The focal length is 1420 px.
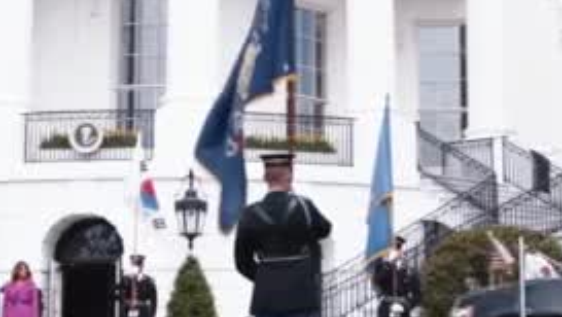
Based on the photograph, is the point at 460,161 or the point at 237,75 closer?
the point at 237,75

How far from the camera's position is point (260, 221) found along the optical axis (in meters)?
9.15

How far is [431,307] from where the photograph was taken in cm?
1864

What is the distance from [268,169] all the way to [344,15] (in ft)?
62.4

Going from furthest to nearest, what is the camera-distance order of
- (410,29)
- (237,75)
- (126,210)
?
(410,29) → (126,210) → (237,75)

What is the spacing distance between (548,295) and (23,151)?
1342cm

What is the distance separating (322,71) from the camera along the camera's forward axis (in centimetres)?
2784

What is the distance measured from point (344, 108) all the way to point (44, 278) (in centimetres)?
692

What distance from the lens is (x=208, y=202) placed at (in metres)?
22.6

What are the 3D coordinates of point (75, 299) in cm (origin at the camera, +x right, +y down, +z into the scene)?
(-354, 243, 2498)

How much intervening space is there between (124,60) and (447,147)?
20.8ft

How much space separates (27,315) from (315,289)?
11947 mm

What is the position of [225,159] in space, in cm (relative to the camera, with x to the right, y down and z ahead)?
(-48, 1, 1242)

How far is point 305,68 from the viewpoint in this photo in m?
27.5

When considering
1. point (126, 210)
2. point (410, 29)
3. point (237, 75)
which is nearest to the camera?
point (237, 75)

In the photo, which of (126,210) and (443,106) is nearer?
(126,210)

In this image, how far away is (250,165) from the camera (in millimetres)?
23099

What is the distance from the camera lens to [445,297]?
18580 millimetres

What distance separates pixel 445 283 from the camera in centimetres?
1854

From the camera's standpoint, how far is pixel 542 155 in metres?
27.5

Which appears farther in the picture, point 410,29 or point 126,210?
point 410,29

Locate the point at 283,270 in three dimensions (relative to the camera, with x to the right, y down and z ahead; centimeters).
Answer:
(1, 71, 910)

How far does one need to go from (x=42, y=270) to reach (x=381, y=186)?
6525 millimetres
